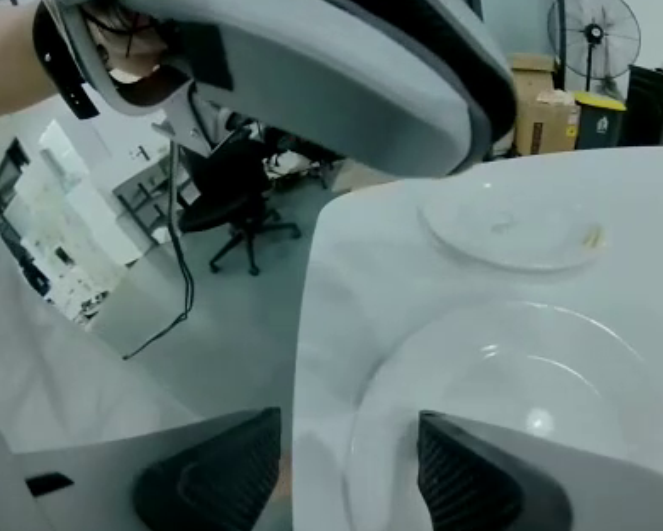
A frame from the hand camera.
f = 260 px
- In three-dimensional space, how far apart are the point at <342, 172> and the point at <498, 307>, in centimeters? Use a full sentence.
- The actual distance between the point at <342, 172> and the point at <498, 307> is close to 214.9 centimeters.
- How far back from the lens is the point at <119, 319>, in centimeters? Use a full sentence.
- Seen from the camera, the point at <119, 319> lies at a depth of 187.2 centimeters.
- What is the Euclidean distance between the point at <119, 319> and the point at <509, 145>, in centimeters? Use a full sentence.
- Between the point at <119, 319> and the point at <509, 145>, the distance is 338.4 centimeters.
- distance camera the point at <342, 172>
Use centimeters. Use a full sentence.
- The camera sees the point at <342, 172> at a depth of 212.2 centimeters.
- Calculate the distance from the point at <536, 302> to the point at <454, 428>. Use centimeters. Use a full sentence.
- The point at <536, 302> and the point at <454, 428> are 12.0 centimeters apart.
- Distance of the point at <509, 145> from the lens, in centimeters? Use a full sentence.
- The distance from the camera to the point at <509, 145> is 151.0 centimeters.
